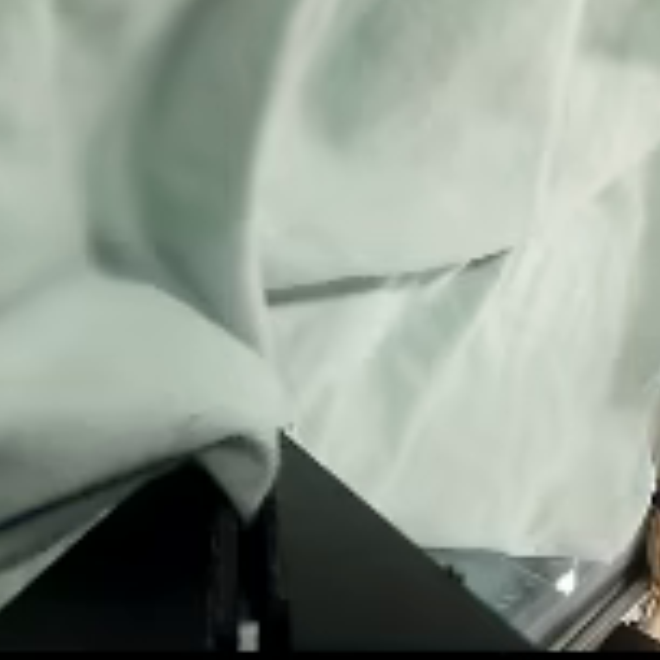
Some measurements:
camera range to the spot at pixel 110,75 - 0.181 metres.
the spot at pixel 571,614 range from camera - 0.623 metres.
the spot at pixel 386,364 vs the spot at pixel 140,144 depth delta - 0.110 metres.
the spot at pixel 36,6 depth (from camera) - 0.159 metres.
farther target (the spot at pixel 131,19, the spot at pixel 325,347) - The spot at pixel 325,347.
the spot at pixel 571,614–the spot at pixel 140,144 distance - 0.507 metres.
